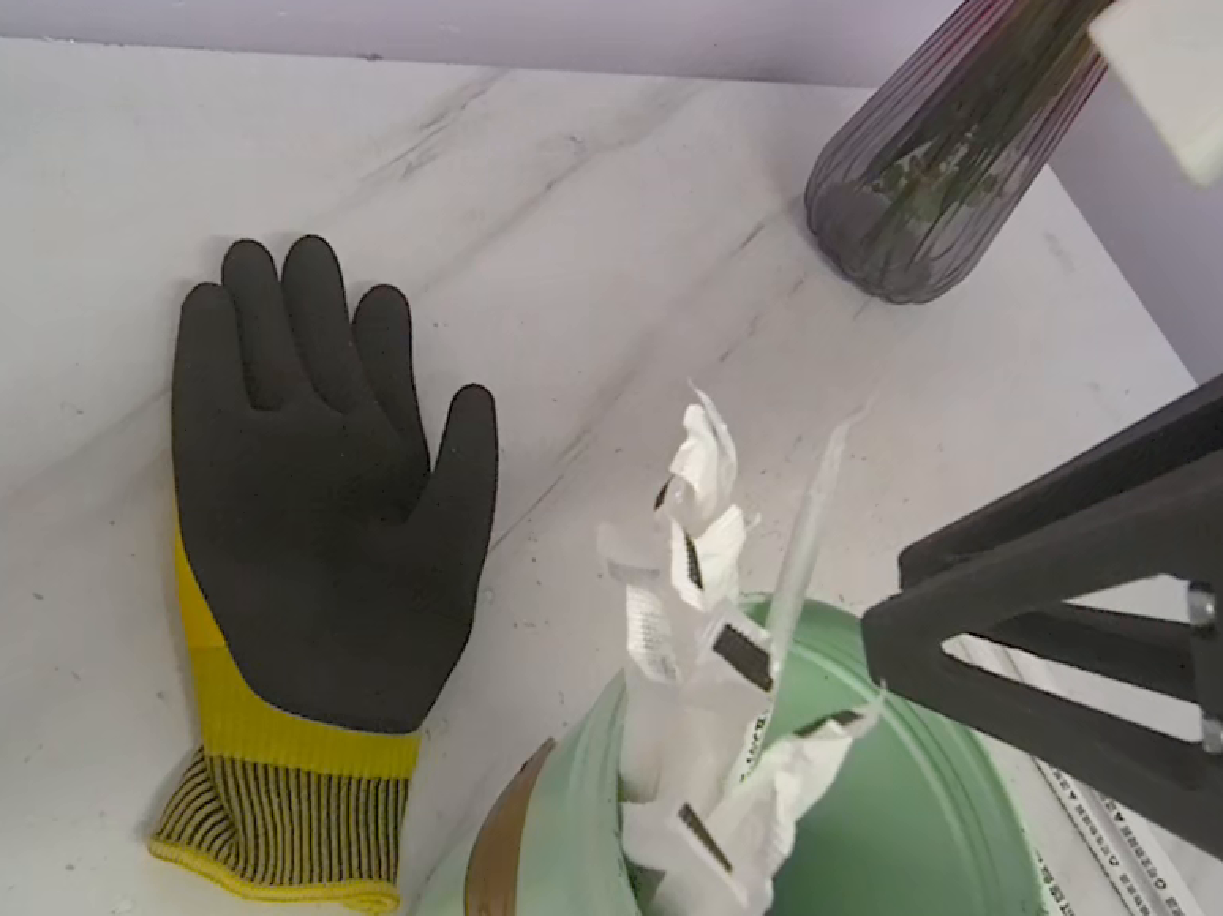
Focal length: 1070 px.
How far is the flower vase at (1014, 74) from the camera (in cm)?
50.2
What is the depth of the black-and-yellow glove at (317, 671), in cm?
38.2
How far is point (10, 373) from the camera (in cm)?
37.1
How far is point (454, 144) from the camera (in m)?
0.518
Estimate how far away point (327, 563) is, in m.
0.365
